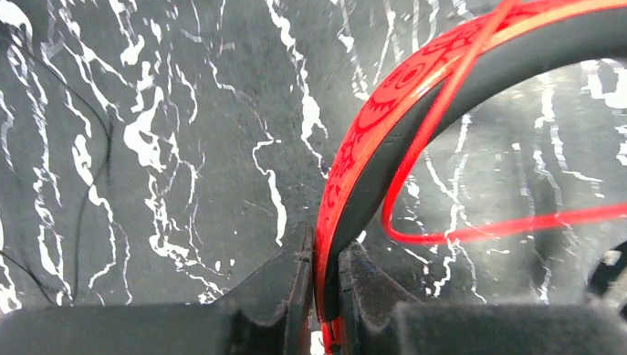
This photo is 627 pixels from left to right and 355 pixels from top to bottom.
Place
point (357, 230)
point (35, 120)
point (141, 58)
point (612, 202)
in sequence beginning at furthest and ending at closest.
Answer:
point (35, 120), point (141, 58), point (612, 202), point (357, 230)

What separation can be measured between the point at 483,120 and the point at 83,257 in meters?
0.31

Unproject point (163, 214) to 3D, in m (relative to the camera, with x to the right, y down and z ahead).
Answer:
(-0.110, 0.027, 0.296)

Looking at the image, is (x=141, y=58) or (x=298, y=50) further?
(x=141, y=58)

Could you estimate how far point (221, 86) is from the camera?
0.28 m

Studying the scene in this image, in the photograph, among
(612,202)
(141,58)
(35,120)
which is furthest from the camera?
(35,120)

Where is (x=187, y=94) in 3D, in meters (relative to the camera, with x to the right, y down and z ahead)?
(-0.088, -0.058, 0.283)

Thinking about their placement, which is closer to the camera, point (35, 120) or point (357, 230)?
point (357, 230)

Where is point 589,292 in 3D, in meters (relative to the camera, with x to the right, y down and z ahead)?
(0.177, 0.074, 0.240)

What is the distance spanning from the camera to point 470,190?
0.820ft

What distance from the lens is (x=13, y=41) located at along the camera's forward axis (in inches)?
12.08

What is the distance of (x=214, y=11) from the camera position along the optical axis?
0.895ft

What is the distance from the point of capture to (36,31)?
302 mm

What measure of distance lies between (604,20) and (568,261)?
200 mm

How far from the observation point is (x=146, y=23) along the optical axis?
284 mm

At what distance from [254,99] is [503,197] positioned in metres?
0.18

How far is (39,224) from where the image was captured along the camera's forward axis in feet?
1.05

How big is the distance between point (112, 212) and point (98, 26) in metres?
0.14

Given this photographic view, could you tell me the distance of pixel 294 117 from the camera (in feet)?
0.88

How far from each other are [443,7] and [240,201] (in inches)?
7.25

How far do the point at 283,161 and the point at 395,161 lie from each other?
6.95 inches

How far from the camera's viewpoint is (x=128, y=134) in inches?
11.63

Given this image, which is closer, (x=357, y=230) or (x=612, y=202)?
(x=357, y=230)
